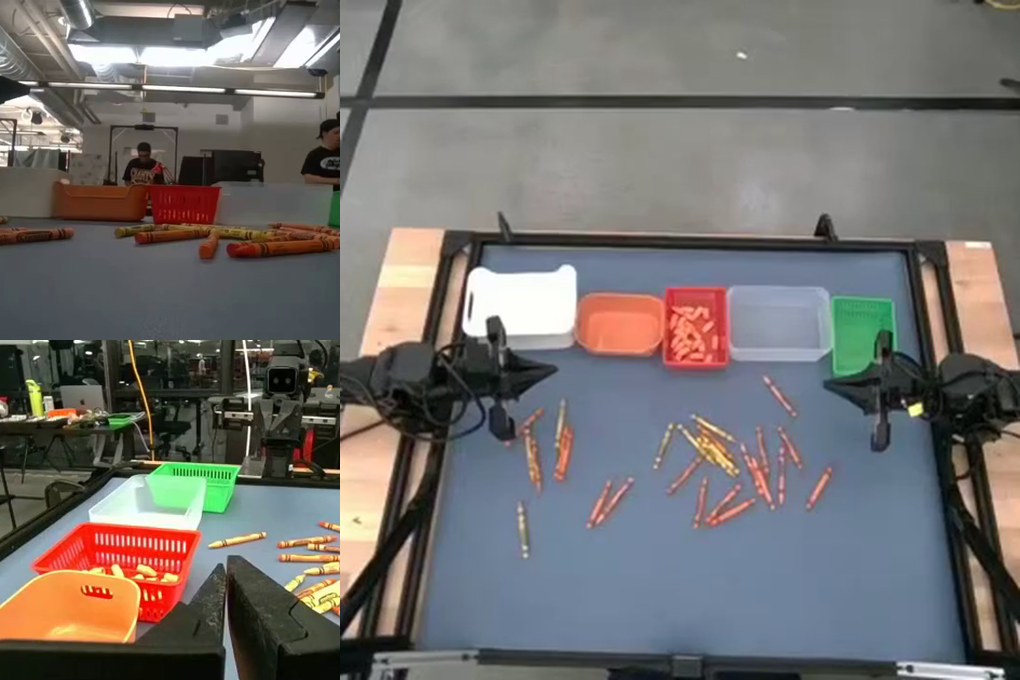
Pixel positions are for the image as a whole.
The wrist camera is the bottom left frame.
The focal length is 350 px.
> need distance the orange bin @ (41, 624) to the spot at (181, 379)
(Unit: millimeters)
Looks like 3433mm.
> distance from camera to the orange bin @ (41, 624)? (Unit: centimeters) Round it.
Depth: 32cm.
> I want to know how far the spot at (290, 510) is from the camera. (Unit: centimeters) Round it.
Its depth is about 60cm.
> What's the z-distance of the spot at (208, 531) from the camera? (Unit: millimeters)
Its depth is about 534mm.
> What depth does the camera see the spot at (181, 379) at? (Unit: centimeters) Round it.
Roughly 345cm.
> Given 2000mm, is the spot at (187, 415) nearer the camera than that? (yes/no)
No
